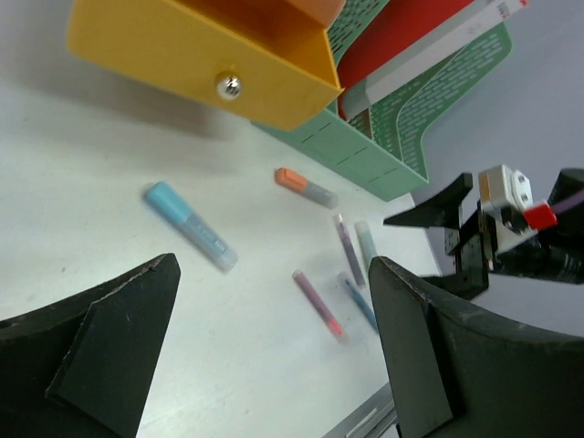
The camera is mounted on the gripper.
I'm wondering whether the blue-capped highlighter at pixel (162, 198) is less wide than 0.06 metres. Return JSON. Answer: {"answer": true}
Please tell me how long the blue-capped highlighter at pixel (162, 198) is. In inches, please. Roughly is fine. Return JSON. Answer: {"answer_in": 5}
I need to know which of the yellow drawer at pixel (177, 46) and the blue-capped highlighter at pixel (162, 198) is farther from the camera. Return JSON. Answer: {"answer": "blue-capped highlighter"}
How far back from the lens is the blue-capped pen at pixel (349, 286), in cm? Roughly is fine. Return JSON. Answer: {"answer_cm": 53}
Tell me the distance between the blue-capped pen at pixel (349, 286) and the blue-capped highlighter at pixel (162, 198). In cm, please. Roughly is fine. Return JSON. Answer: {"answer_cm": 30}
